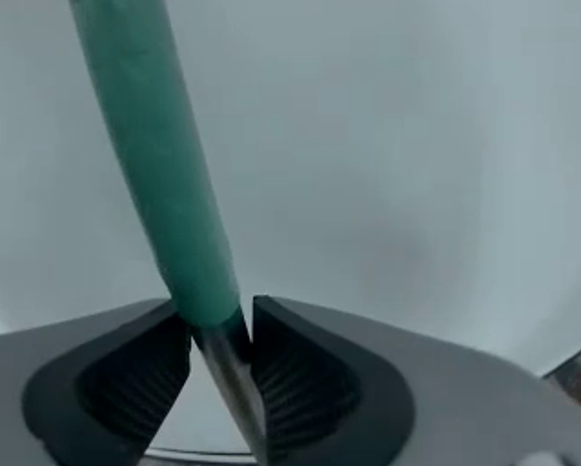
Okay, the point at [237, 68] versus the point at [397, 91]: which one's closer to the camera?
the point at [237, 68]
For the log: distance between the point at [397, 91] and the point at [24, 42] (inches)?
roughly 11.4 inches
How far is the point at [81, 111] located from the point at [285, 66] (inches)?
roughly 6.1 inches
How far do you reckon the point at [237, 68] is from the point at [70, 115] (inches)?
roughly 5.3 inches
What's the depth to the point at [30, 24] (inches)?
roughly 4.2 inches
Let me know the depth of the point at [81, 111]. [inches]
roughly 6.0 inches
How far from the camera would you say the point at [70, 115] is (inches)?
roughly 5.9 inches
